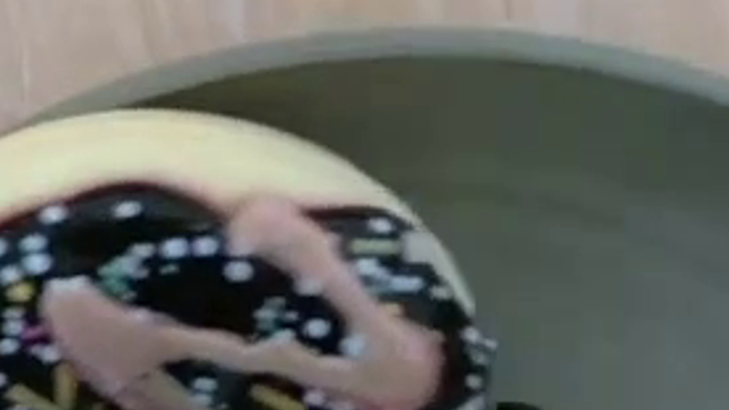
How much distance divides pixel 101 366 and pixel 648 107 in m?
0.074

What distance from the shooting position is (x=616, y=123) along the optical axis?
0.365 ft

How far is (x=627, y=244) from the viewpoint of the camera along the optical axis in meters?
0.111

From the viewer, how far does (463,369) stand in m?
0.081

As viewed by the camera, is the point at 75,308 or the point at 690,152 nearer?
the point at 75,308

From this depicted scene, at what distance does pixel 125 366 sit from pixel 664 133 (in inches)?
2.86

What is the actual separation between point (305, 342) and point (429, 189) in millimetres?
39

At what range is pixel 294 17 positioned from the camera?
4.38 inches

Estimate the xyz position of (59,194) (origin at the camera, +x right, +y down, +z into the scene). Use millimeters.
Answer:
(-27, -1, 74)

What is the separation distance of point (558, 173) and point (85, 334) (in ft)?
0.209

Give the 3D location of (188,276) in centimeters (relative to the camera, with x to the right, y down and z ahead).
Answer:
(-1.6, 0.6, 7.5)

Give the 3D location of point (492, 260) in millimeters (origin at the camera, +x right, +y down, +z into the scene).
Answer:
(16, 7, 110)

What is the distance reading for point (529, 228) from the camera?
0.111 meters

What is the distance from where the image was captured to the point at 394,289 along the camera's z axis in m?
0.078

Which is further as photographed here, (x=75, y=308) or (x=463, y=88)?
(x=463, y=88)

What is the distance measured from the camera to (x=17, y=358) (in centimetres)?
7.4

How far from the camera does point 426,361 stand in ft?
0.260

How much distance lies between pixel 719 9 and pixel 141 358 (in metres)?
0.082

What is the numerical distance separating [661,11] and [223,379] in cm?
7.2

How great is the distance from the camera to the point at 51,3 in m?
0.111
